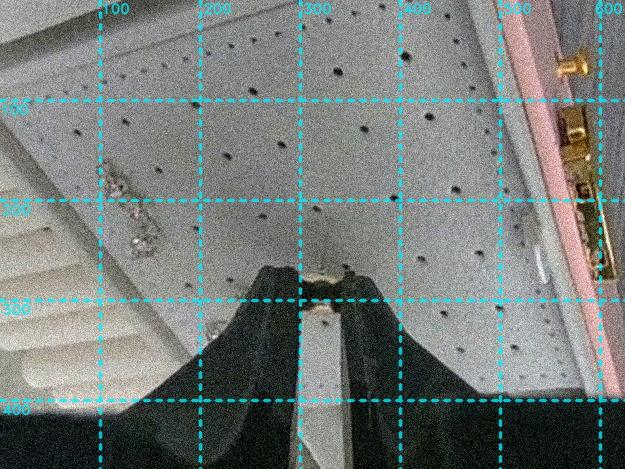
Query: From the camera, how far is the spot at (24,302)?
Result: 19.9 cm.
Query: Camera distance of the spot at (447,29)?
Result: 10.9 cm.
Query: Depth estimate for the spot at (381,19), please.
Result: 11.1 cm.
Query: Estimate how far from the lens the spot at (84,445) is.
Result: 3.4 cm.
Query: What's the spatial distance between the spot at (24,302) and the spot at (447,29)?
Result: 14.0 cm.
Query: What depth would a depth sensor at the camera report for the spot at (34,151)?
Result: 15.0 cm.
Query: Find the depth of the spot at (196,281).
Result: 16.9 cm.
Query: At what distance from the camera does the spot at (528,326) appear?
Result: 15.2 cm.
